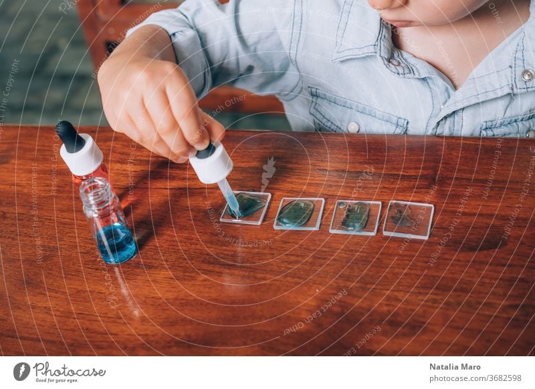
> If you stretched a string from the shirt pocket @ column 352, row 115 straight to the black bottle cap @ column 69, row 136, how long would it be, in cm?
24.4
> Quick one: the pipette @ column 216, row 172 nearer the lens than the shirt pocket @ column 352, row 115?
Yes.
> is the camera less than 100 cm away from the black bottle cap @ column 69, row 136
Yes.
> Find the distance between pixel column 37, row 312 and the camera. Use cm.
54.2
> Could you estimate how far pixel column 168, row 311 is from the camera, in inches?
20.9
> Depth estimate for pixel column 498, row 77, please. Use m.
0.664
